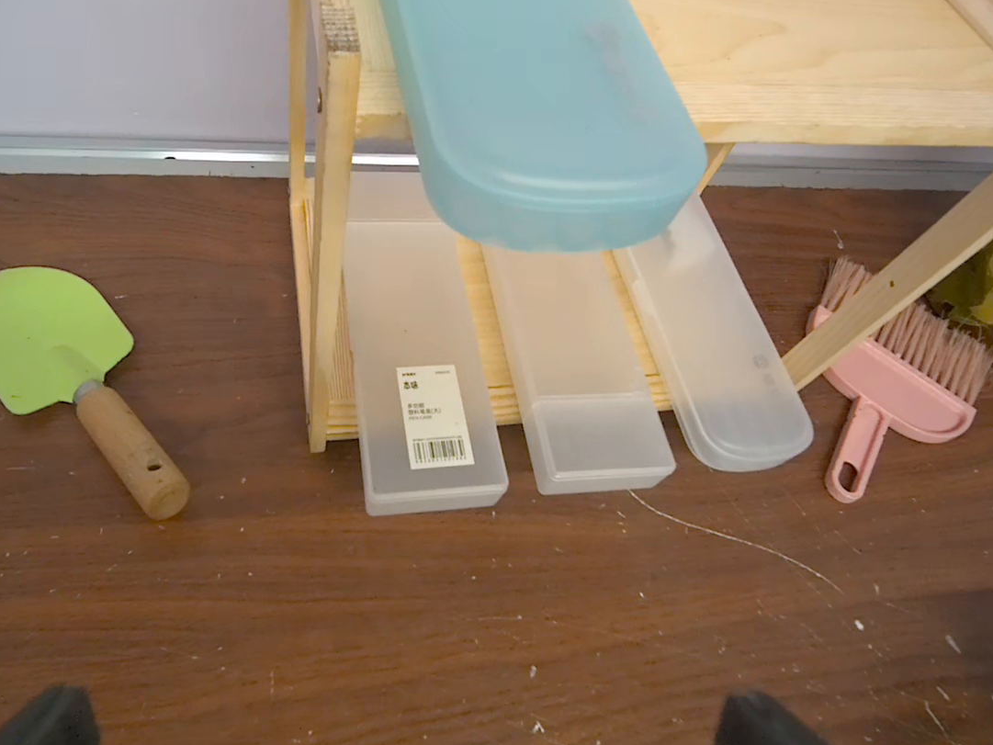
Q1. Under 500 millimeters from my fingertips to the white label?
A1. Yes

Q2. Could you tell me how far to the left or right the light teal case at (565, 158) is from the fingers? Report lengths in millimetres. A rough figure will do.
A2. Right: 38 millimeters

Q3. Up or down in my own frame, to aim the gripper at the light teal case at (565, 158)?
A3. Up

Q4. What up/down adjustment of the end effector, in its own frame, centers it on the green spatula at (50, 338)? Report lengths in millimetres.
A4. Down: 70 millimeters

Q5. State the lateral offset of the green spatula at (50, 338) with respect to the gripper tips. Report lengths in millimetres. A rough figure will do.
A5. Left: 205 millimeters

